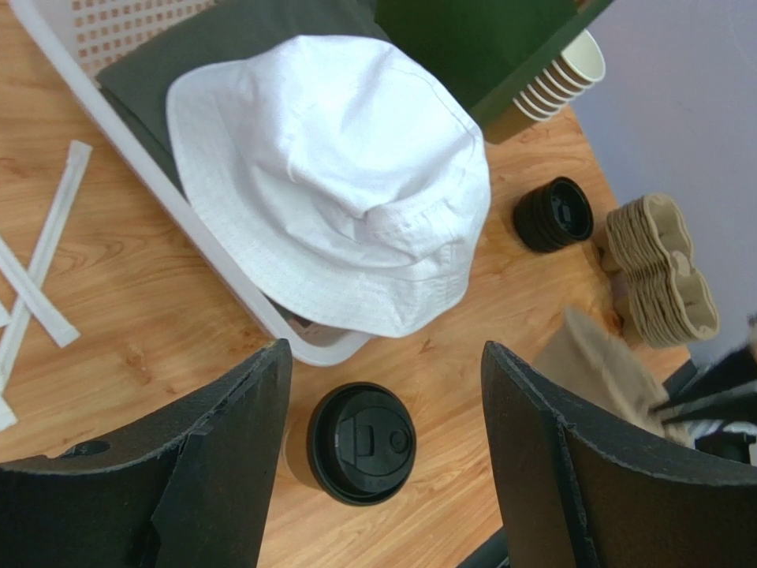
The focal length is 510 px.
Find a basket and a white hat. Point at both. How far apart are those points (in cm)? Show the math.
Basket: pixel (84, 32), depth ≈ 40.3 cm
White hat: pixel (330, 151), depth ≈ 34.3 cm
Gap in the image plane ≈ 23.1 cm
Depth gap = 40.3 − 34.3 = 6.0 cm
Distance = √(gap in the image plane² + depth gap²) = √(23.1² + 6.0²) = 23.9 cm
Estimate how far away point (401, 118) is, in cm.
36.2
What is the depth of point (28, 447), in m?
0.344
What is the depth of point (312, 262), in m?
0.386
